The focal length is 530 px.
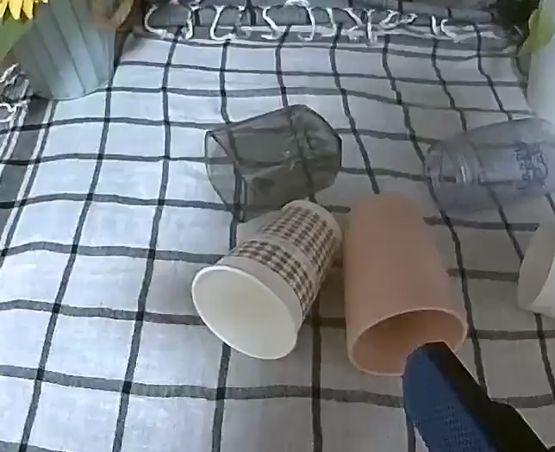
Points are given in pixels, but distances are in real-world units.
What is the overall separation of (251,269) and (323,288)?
0.092 metres

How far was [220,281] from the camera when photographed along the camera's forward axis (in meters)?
0.311

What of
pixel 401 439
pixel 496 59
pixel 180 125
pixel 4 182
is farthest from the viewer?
pixel 496 59

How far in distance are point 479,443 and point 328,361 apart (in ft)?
0.868

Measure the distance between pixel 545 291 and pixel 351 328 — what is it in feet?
0.476

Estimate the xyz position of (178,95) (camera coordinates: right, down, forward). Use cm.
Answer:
(-9.8, -13.2, 51.7)

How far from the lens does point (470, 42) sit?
60.7 cm

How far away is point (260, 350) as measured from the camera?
0.330 m

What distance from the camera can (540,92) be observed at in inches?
20.51

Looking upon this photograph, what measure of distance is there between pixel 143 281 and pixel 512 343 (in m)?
0.273

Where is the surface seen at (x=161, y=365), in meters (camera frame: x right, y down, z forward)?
(-0.073, 0.091, 0.329)

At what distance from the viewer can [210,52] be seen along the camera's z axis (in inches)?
22.61

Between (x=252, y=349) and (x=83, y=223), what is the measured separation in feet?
0.559

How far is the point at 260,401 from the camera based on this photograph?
0.319m

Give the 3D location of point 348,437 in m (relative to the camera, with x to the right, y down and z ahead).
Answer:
(0.047, 0.129, 0.306)

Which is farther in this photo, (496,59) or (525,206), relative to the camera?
(496,59)

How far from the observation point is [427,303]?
0.290 metres

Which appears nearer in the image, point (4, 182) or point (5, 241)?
point (5, 241)

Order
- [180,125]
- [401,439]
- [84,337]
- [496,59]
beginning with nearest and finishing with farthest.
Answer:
[401,439]
[84,337]
[180,125]
[496,59]

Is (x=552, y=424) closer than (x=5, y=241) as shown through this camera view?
Yes

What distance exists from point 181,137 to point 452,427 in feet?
1.375

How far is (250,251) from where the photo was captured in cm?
31.6

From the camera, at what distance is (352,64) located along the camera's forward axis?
572 mm
